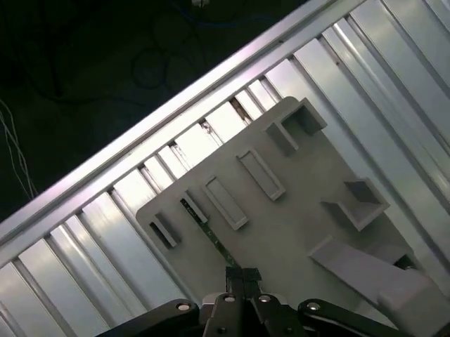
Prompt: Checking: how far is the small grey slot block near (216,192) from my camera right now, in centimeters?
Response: 27.5 cm

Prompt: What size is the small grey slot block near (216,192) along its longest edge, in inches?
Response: 2.2 in

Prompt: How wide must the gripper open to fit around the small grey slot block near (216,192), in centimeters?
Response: 1.8 cm

